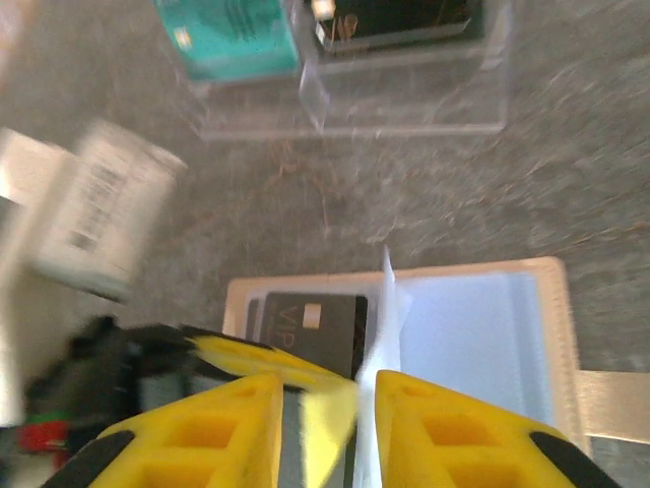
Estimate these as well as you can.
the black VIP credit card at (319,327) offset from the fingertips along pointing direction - 8 cm.
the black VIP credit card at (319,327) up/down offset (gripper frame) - 4 cm down.
